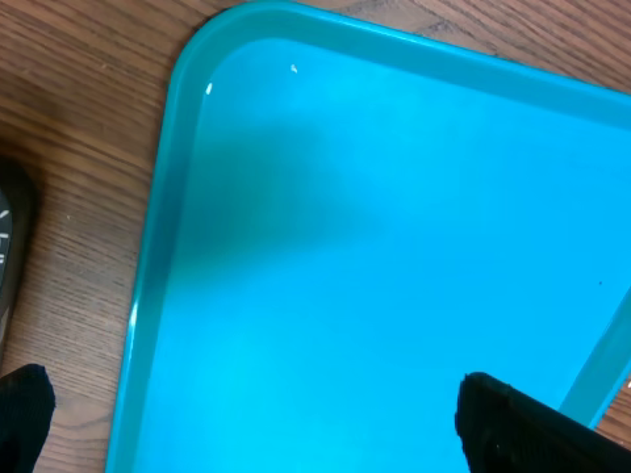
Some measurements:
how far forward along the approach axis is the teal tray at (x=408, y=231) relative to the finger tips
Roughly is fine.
0.15 meters more.
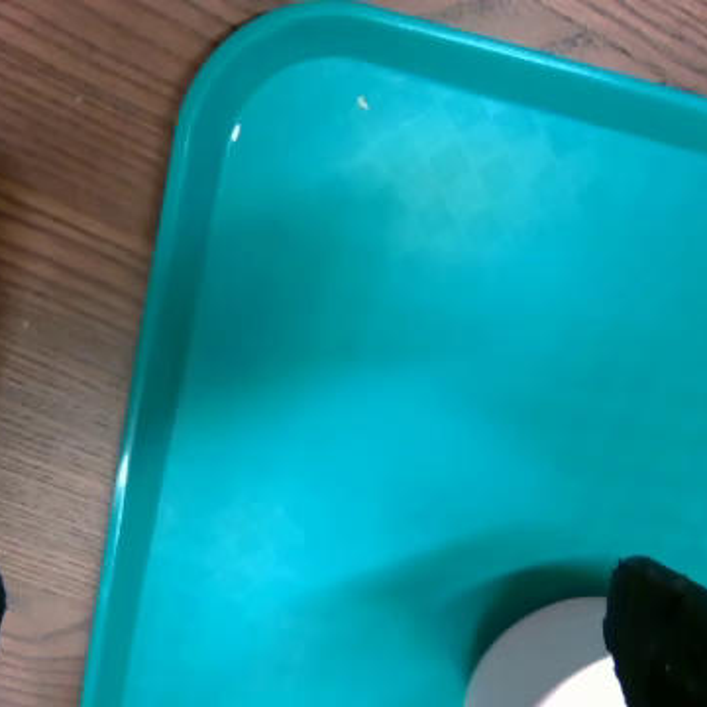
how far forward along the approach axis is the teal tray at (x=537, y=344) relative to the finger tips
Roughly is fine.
0.15 meters more.
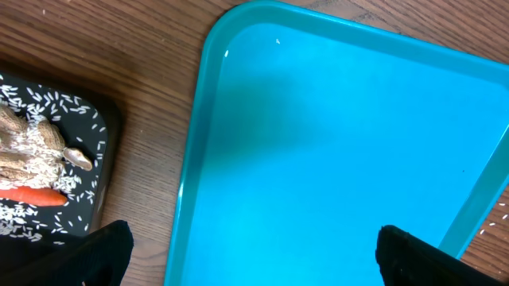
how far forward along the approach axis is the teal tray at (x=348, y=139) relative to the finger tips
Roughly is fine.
0.15 meters more.
